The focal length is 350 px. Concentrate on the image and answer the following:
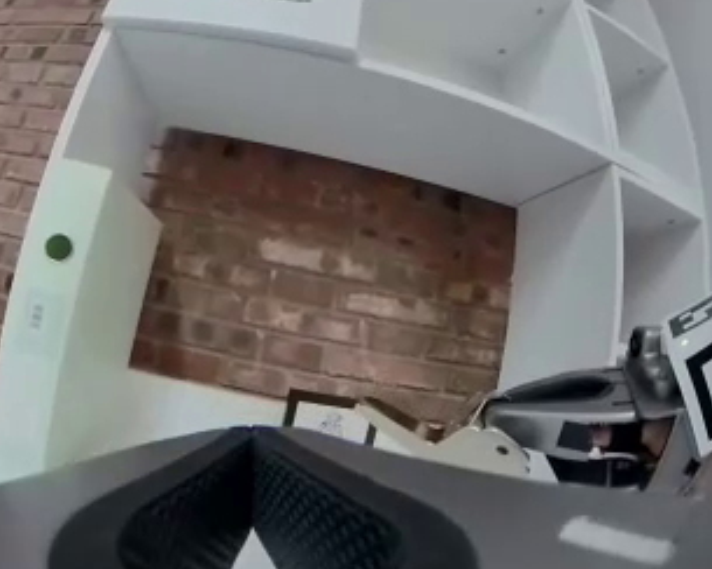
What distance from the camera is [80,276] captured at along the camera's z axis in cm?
25.0

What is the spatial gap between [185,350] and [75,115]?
1.414 feet

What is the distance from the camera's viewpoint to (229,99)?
0.439 metres

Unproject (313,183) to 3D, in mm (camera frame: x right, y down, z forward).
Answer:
(-76, -196, 659)

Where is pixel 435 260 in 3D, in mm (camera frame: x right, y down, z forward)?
(160, -48, 725)

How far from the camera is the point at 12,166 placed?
1.538 feet

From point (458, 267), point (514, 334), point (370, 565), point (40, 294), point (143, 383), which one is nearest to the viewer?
point (370, 565)

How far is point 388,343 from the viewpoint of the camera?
68.4cm

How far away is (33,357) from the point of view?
230 millimetres

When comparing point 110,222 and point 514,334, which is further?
point 514,334

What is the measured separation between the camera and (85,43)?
524 mm

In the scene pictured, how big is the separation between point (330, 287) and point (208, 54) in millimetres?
439

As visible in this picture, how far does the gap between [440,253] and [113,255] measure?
59.6 centimetres

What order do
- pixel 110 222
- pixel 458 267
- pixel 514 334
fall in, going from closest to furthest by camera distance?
pixel 110 222 < pixel 514 334 < pixel 458 267

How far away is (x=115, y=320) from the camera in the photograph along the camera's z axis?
36.9 cm

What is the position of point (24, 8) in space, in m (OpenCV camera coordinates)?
(-0.786, -0.715, 0.468)

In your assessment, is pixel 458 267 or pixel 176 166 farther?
pixel 458 267

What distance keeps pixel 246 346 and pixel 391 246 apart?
335mm

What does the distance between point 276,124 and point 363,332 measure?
0.399m

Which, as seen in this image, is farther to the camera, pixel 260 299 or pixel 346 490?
pixel 260 299

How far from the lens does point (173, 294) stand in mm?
569

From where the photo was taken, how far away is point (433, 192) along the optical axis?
73.4 cm

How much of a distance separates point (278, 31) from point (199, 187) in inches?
14.19
